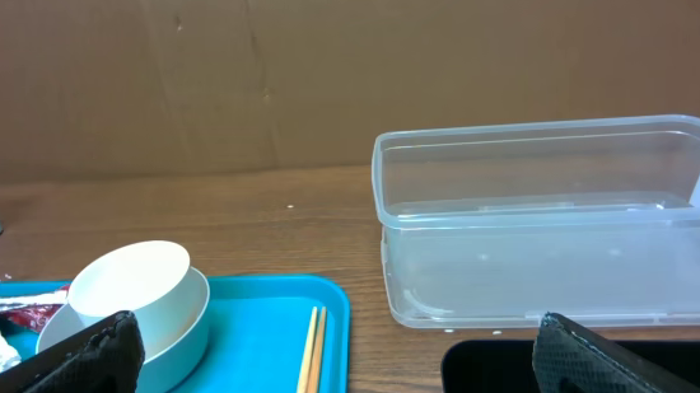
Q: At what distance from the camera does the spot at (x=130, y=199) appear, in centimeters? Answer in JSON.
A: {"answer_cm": 60.0}
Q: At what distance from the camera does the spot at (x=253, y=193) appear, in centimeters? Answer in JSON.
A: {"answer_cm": 58.3}
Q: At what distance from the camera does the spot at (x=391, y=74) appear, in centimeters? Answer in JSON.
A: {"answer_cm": 57.1}
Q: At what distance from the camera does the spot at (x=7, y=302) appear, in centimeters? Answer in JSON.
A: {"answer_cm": 36.3}
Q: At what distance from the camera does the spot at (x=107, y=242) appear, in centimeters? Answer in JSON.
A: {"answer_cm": 49.8}
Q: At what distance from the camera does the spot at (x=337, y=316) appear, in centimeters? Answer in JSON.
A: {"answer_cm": 34.8}
